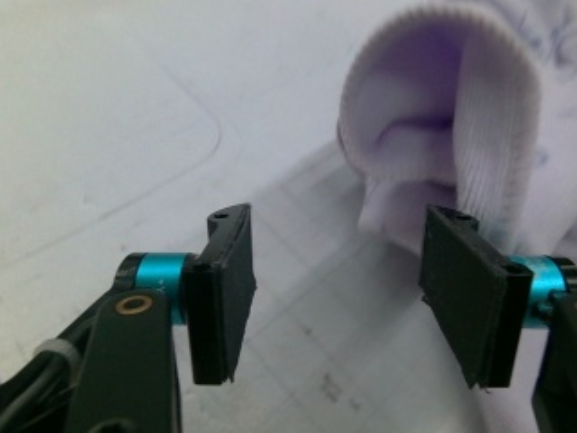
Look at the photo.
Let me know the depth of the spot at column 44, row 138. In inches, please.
Around 7.4 in.
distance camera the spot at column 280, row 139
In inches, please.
Around 8.2 in.
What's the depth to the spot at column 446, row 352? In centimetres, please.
Around 15.0 cm.
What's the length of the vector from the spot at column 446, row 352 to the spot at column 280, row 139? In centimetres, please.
Around 12.8 cm.
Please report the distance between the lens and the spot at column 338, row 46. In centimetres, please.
Around 27.1 cm.
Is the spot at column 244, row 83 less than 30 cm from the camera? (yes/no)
Yes.
